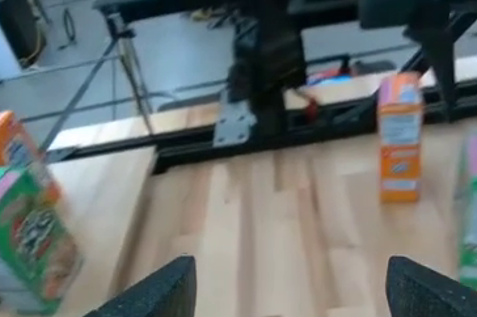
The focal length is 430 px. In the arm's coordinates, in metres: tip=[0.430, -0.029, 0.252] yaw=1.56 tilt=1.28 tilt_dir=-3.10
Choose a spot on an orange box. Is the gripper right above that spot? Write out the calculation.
Orange box: at (399, 138)
Spot straight below the gripper: below the picture
Error right in the picture: about 0.111 m
Error up in the picture: about 0.308 m
Picture right, in the arm's axes = (cos(yaw), sin(yaw)) = (cos(1.56), sin(1.56)) = (0.011, 1.000)
Picture up, in the arm's axes = (-sin(yaw), cos(yaw)) = (-1.000, 0.011)
Move = error right * picture right + error up * picture up = 0.111 * (0.011, 1.000) + 0.308 * (-1.000, 0.011) = (-0.307, 0.114) m
New position = tip + move = (0.430, -0.029) + (-0.307, 0.114) = (0.123, 0.085) m
Distance to move = sqrt((-0.307)^2 + 0.114^2) = 0.327 m
Lined up (within 0.02 m)? 0.327 >= 0.02, so no
